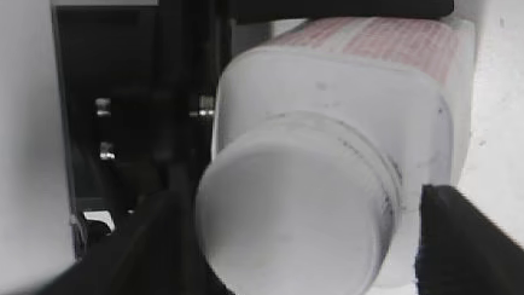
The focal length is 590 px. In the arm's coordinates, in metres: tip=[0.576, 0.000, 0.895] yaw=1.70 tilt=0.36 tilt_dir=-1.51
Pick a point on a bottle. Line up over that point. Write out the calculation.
Bottle: at (343, 116)
Going straight down, the gripper lands at: (301, 231)
Offset right in the picture ≈ 0.005 m
Offset up in the picture ≈ 0.023 m
Picture right, in the arm's axes = (cos(yaw), sin(yaw)) = (cos(1.70), sin(1.70)) = (-0.129, 0.992)
Picture up, in the arm's axes = (-sin(yaw), cos(yaw)) = (-0.992, -0.129)
Move = offset right × picture right + offset up × picture up = 0.005 × (-0.129, 0.992) + 0.023 × (-0.992, -0.129) = (-0.023, 0.002) m
Target = tip + move = (0.576, 0.000) + (-0.023, 0.002) = (0.553, 0.002) m
Distance to move = √((-0.023)² + 0.002²) = 0.023 m
Lined up before moving (within 0.02 m)? 0.023 ≥ 0.02, so no
